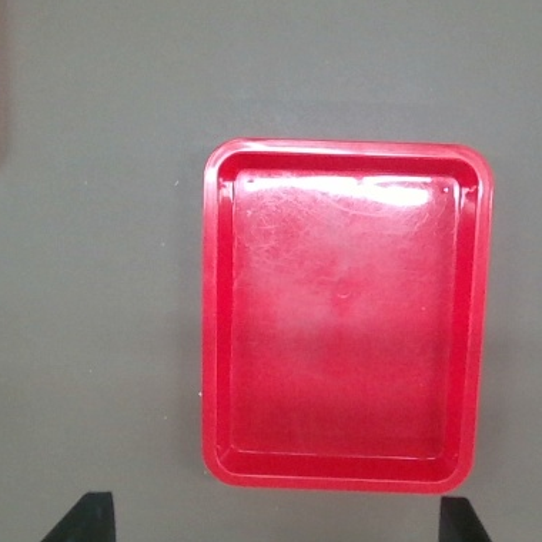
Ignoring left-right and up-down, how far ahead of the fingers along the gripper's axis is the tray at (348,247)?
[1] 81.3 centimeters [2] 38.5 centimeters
2
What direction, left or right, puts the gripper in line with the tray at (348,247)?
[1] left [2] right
2
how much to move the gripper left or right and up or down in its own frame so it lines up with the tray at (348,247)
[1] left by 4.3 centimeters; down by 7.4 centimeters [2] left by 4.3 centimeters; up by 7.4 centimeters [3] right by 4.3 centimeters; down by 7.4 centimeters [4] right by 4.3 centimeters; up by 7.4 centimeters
4
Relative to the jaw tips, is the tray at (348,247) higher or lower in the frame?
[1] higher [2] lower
1
